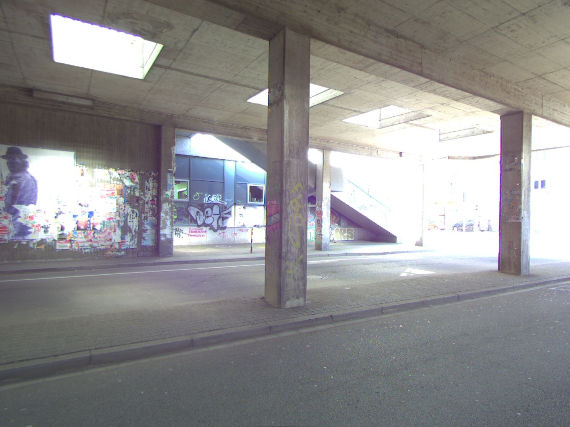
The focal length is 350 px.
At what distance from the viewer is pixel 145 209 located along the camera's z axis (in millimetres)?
12138

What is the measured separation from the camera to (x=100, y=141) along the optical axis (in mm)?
11373

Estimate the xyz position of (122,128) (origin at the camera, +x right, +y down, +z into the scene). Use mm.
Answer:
(-5447, -2724, 11731)

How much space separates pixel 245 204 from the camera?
58.8ft

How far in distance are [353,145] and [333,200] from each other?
364 centimetres

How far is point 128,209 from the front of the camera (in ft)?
38.8

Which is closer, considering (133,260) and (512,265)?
(512,265)

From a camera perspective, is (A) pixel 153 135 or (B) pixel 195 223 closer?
(A) pixel 153 135

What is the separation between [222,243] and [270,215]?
38.3 feet

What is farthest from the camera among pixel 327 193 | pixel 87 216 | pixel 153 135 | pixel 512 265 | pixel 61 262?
pixel 327 193

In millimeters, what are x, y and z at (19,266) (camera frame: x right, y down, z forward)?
(-7104, 1367, 9279)

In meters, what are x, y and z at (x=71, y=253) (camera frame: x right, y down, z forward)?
(-6.70, 1.20, 10.94)

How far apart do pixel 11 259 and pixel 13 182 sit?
2150 millimetres

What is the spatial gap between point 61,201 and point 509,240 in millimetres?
12873

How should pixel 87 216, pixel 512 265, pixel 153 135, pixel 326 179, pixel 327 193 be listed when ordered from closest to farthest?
pixel 512 265 → pixel 87 216 → pixel 153 135 → pixel 326 179 → pixel 327 193

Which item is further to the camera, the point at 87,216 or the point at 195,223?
the point at 195,223

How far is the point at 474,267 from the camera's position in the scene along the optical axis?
9684mm

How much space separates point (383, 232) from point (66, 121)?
17199mm

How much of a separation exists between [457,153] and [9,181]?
19.9 meters

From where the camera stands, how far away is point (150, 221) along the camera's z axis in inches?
480

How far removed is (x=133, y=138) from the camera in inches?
469

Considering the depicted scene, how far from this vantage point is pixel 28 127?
10329 millimetres

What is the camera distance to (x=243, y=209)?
17.9 meters
